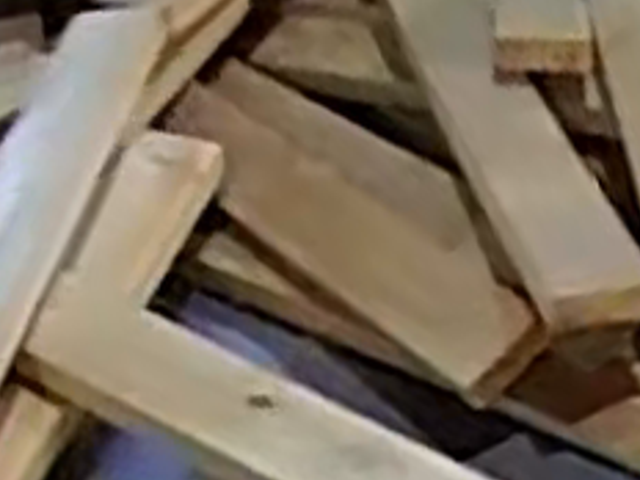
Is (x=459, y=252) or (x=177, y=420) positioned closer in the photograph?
(x=177, y=420)

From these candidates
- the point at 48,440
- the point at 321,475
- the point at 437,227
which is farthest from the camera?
the point at 437,227

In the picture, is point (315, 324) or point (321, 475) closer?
point (321, 475)

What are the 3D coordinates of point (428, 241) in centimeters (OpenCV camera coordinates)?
(5.7, 0.1, 97.7)

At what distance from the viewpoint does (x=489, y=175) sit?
0.96 m

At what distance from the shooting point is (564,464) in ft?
2.89

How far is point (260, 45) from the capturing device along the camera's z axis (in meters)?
1.22

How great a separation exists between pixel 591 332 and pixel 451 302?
0.284ft

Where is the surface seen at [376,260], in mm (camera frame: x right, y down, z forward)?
(29, 11, 973)

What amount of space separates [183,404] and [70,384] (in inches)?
3.00

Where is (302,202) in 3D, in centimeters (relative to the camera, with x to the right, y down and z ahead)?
(-0.9, -2.0, 102.4)

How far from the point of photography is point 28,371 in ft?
2.97

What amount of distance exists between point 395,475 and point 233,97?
429 mm

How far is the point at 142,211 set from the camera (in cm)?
100.8

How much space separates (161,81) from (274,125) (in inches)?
3.62

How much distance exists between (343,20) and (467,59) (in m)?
0.19

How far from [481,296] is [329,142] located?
17.2 cm

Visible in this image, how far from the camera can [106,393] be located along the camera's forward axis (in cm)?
88.2

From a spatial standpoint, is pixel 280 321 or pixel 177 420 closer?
pixel 177 420

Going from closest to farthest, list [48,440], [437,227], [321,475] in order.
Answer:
1. [321,475]
2. [48,440]
3. [437,227]

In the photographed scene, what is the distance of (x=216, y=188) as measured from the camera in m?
1.06

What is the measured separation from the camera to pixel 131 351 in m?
0.88

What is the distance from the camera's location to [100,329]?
0.90 meters
